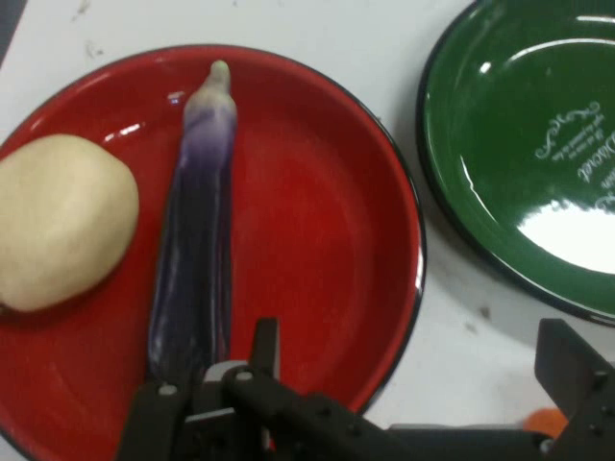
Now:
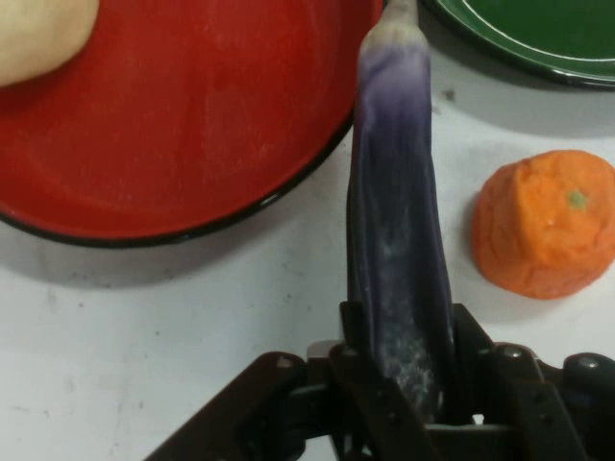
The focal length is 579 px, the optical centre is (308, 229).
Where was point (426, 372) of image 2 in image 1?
out of view
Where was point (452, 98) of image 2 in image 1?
[487, 315]
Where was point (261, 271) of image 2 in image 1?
out of view
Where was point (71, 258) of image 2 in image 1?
out of view
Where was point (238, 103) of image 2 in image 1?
[276, 318]
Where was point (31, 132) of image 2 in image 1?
[68, 350]
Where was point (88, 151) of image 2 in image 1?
[126, 372]
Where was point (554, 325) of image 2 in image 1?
out of view
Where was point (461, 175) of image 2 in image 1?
[502, 402]
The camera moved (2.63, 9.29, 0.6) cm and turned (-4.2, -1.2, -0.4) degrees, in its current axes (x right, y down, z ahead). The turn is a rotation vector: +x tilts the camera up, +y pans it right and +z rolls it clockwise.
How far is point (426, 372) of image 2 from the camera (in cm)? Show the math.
In image 1: out of view, so can't triangulate
Depth by eye ≈ 15.5 cm
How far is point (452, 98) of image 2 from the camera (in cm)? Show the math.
In image 1: (487, 315)
Lens distortion: small
Corrected for the turn = (487, 315) rotated by (4.2, 1.2, 0.4) degrees = (498, 274)
Parallax in y = 274 − 98 = 176 px
Pixels from centre = 274 − 229 = 45 px
Depth = (focal length × move down − pixels from centre × move ahead) ÷ parallax = (579 × 9.29 − 45 × 0.6) ÷ 176 = (5378.91 − 27) ÷ 176 = 5351.91 ÷ 176 = 30.4 cm
